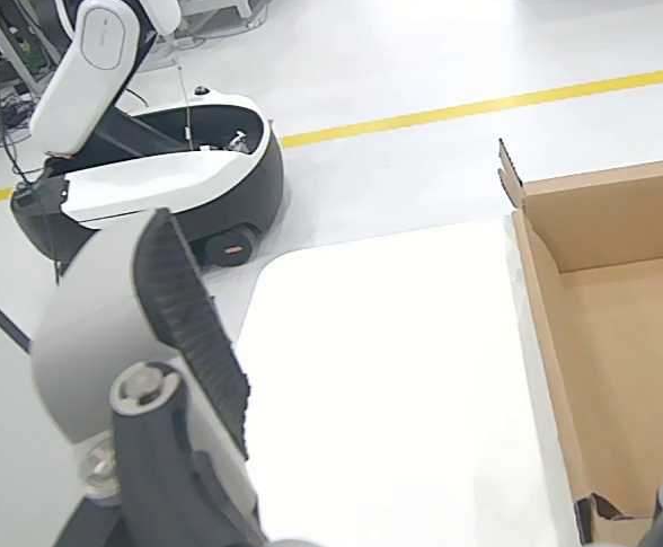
Query: The spot at pixel column 461, row 121: less than 1m from camera? Return JSON.
Result: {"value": false}
Query: What's the camera depth reading for the spot at pixel column 487, row 161 in meters? Round it. Return JSON.
Result: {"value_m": 1.7}
Query: Which one's nearer, the spot at pixel column 466, row 520 or the spot at pixel column 342, row 433? Return JSON.
Result: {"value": "spot at pixel column 466, row 520"}
Query: What distance is there between the spot at pixel column 236, row 161 and the spot at pixel column 461, row 121 in meters? Round it. Return JSON.
Result: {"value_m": 0.9}
